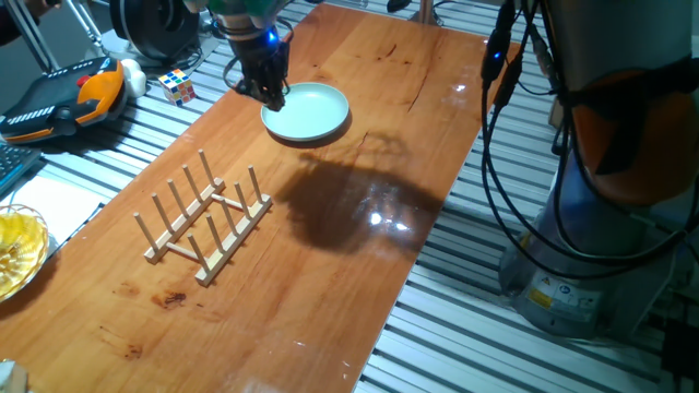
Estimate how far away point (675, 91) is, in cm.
44.4
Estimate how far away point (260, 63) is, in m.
0.785
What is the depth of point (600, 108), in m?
0.476
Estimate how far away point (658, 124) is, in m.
0.455
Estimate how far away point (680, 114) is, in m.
0.449
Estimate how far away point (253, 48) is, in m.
0.739
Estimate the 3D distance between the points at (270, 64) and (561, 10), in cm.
47.3
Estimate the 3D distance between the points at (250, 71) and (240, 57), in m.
0.026
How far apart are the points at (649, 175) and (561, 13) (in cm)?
17.2
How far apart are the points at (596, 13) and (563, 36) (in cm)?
4.2
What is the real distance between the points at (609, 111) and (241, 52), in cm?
50.8
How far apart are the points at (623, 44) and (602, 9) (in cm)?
3.6
